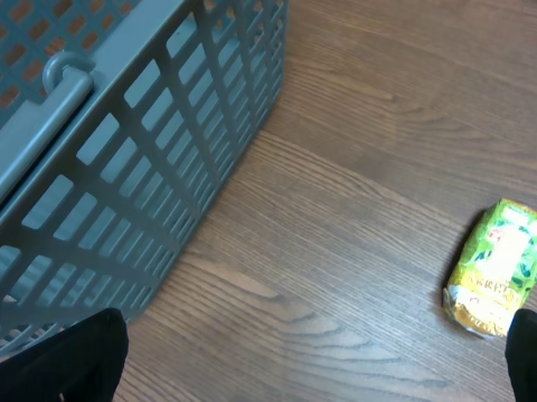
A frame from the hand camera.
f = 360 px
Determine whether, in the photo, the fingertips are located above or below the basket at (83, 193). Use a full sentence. The fingertips appear below the basket at (83, 193) in the photo.
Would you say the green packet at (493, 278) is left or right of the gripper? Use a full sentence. In this image, the green packet at (493, 278) sits on the gripper's right.
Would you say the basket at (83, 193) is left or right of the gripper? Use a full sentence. In this image, the basket at (83, 193) sits on the gripper's left.
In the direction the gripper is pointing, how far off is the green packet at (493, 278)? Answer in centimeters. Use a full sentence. Only counting the approach direction, the green packet at (493, 278) is forward of the fingertip plane by 20.8 cm.
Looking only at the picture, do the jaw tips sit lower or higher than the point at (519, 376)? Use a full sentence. The jaw tips are higher in the picture.
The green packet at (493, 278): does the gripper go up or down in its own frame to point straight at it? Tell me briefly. Go down.
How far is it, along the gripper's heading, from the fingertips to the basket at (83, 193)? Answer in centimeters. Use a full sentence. Counting only the direction the gripper points, the basket at (83, 193) is ahead of the jaw tips by 9.0 cm.
